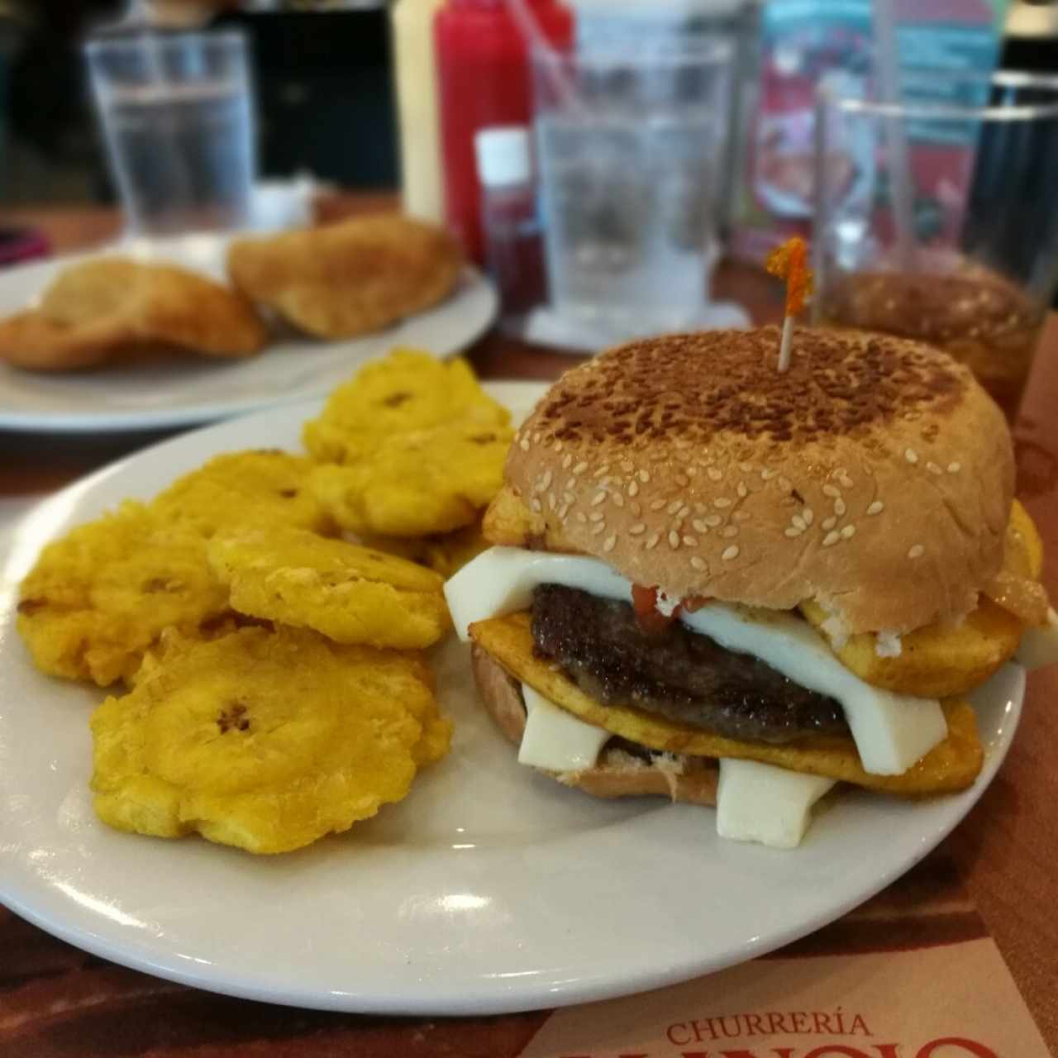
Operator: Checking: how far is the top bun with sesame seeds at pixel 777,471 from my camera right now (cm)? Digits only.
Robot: 33.9
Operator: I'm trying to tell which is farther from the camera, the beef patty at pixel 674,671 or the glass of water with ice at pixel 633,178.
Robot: glass of water with ice
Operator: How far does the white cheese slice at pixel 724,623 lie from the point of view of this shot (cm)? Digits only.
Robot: 35.5
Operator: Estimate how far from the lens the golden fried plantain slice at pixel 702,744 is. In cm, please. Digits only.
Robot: 35.1
